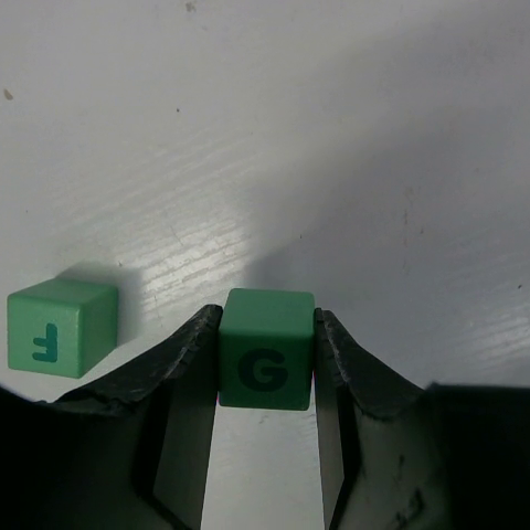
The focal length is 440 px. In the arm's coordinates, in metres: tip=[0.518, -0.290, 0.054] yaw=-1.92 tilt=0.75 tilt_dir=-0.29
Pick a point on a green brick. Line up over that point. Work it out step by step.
Green brick: pixel (62, 320)
Going straight down, the gripper lands at: (267, 317)
Gap right in the image ≈ -0.075 m
Gap up in the image ≈ -0.004 m
Image right, in the arm's axes = (cos(yaw), sin(yaw)) = (cos(-1.92), sin(-1.92)) = (-0.342, -0.940)
Image up, in the arm's axes = (-sin(yaw), cos(yaw)) = (0.940, -0.342)
Move = gap right * image right + gap up * image up = -0.075 * (-0.342, -0.940) + (-0.004) * (0.940, -0.342) = (0.022, 0.072) m
Target = tip + move = (0.518, -0.290) + (0.022, 0.072) = (0.540, -0.218) m
Length of the move = sqrt(0.022^2 + 0.072^2) = 0.075 m
Lined up before moving (within 0.02 m)? 0.075 >= 0.02, so no
